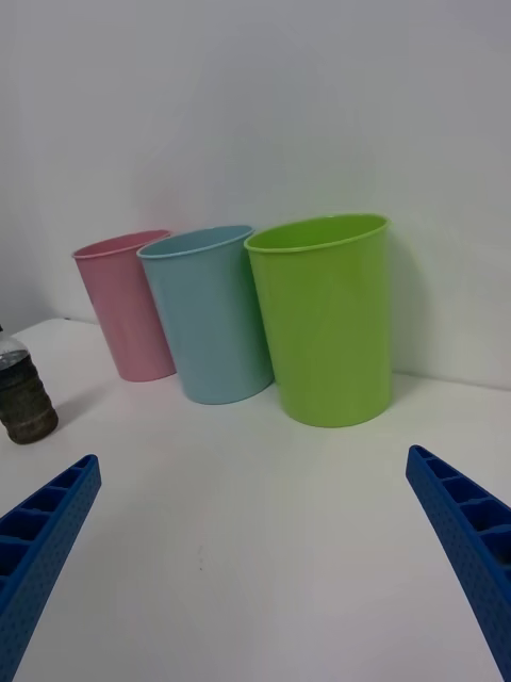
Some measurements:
1. What is the depth value of the surface at <361, 424>?
Maybe 49.8 centimeters.
2. Which one is less deep in the scene, the surface at <286, 153> or the surface at <20, 319>?
The surface at <286, 153> is the nearer one.
3. At what distance from the camera does the surface at <178, 333> appear?
55.9 centimeters, roughly.
4. The surface at <269, 184> — depth?
The surface at <269, 184> sits about 57.2 centimeters away.
5. What depth does the camera see the surface at <210, 344> at?
55.2 centimeters, roughly.
